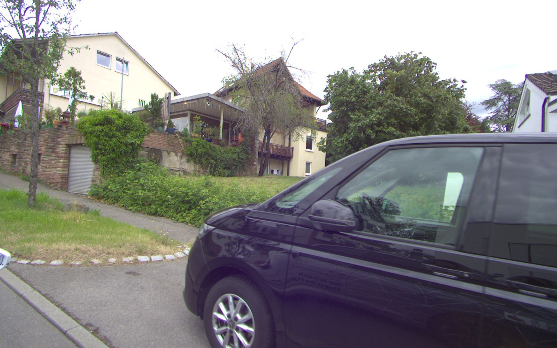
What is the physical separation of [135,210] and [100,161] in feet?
9.67

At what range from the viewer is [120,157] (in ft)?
35.2

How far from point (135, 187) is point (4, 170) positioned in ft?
43.8

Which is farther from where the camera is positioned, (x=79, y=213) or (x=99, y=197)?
(x=99, y=197)

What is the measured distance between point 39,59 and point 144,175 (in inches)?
187

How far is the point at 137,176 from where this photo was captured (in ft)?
31.6

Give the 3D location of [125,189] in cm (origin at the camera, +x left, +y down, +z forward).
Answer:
(550, 28, 1022)

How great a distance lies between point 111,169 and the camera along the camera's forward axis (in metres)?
10.5

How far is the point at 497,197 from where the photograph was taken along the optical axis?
149cm

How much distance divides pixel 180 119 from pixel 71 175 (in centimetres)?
745

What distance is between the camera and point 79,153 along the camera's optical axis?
1215 centimetres

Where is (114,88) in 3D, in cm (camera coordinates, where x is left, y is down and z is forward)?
(1395, -759, 2419)

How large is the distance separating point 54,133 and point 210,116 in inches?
321

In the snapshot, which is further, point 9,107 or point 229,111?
point 9,107

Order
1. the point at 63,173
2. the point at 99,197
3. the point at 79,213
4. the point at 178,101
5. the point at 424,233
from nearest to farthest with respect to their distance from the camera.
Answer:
the point at 424,233, the point at 79,213, the point at 99,197, the point at 63,173, the point at 178,101

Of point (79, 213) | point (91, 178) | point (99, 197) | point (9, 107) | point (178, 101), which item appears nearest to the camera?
point (79, 213)

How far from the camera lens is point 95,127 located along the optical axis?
10313mm

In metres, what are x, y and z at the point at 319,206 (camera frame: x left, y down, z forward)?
(-0.25, 0.15, 1.80)

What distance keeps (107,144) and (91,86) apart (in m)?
16.5

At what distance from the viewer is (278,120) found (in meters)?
16.8

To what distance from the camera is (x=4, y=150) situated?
16.0 meters

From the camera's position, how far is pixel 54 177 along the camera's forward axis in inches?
495

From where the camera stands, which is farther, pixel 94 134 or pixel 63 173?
pixel 63 173
